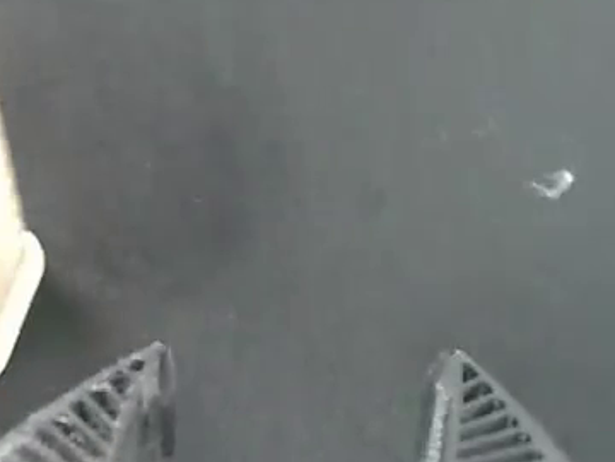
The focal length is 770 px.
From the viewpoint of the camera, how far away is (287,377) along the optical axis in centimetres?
30.7

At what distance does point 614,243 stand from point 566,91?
0.235ft

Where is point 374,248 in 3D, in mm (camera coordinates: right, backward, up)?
(28, -329, -8)

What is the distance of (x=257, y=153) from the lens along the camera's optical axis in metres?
0.332

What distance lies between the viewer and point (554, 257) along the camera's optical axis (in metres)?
0.342

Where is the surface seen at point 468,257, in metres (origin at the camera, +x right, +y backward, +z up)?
(0.067, -0.335, -0.011)

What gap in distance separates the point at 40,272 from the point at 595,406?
0.229 meters

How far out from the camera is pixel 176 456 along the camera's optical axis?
0.291m

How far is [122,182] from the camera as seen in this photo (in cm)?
31.7

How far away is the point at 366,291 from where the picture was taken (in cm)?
32.3

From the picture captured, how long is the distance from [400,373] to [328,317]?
3.6cm

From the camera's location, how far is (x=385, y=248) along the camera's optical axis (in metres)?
0.330

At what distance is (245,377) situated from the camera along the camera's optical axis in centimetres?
30.4

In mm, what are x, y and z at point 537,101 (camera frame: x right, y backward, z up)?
(102, -361, 58)

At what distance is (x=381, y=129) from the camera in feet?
1.132

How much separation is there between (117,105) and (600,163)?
21.3 cm

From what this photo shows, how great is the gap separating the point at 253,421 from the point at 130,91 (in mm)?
148

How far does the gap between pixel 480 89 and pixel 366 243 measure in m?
0.091
